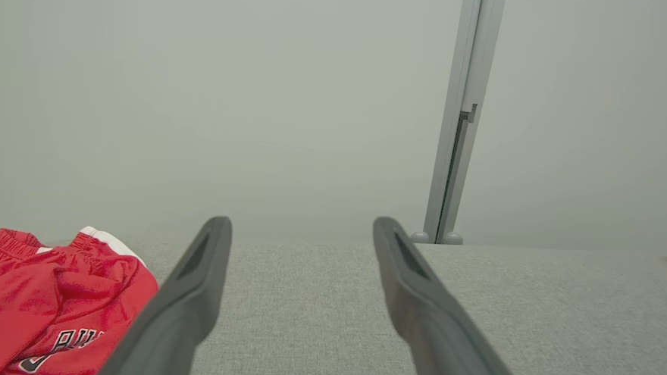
What is the range offset of the spot at (496,56) behind the spot at (46,260)?
a: 60.1 cm
b: 34.3 cm
-> b
What is the range offset of the spot at (349,30) behind the spot at (481,250)?
a: 8.2 cm
b: 16.8 cm
-> b
What is the range offset of the spot at (145,257) behind the spot at (317,358)?
a: 13.6 cm
b: 3.5 cm
c: 6.9 cm
-> a
what is distance of the spot at (370,333) to the camera
a: 17.4 cm
b: 30.1 cm
-> b
